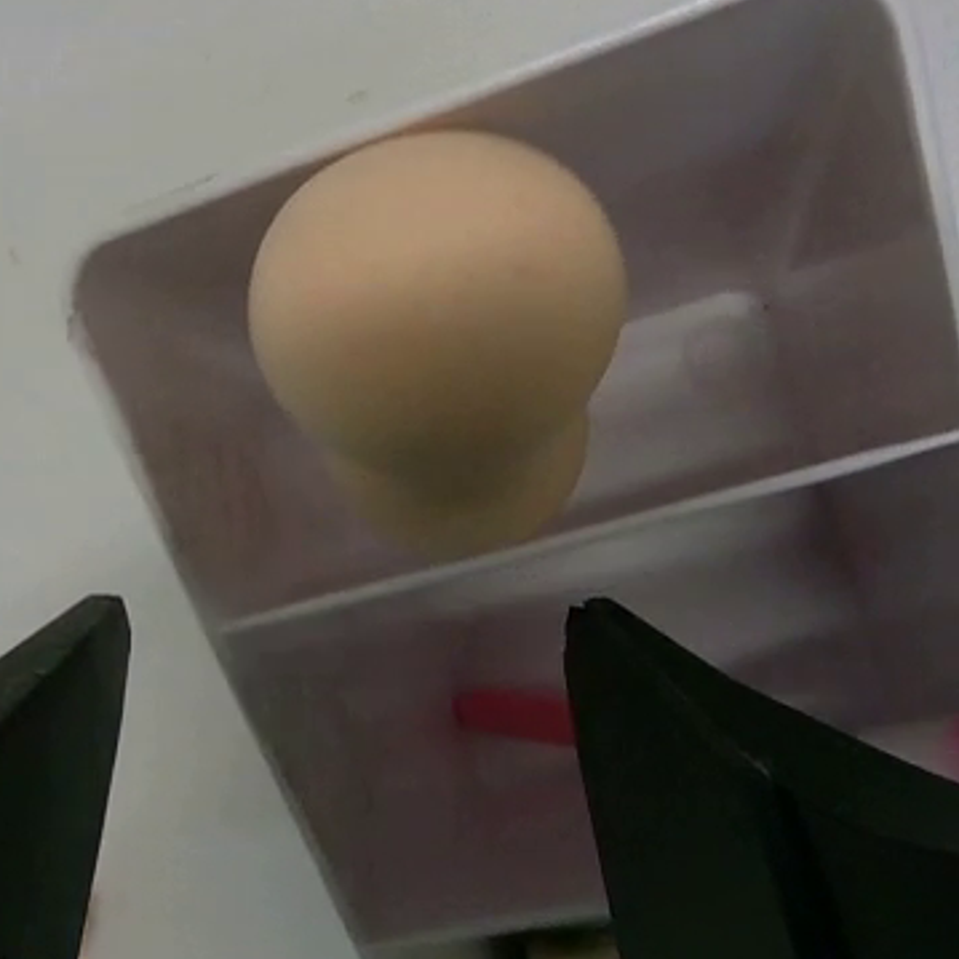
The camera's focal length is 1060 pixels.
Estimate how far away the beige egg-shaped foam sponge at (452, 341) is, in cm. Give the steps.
Real size: about 3.7 cm
Opposite edges: (252, 284), (596, 383)
Apparent size = sqrt((596 - 252)^2 + (383 - 284)^2) = 358 px
Depth = focal length * real size / apparent size = 1060 * 3.7 / 358 = 11.0 cm
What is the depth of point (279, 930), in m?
0.251
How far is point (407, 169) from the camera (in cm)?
10.6
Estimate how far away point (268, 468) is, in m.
0.162
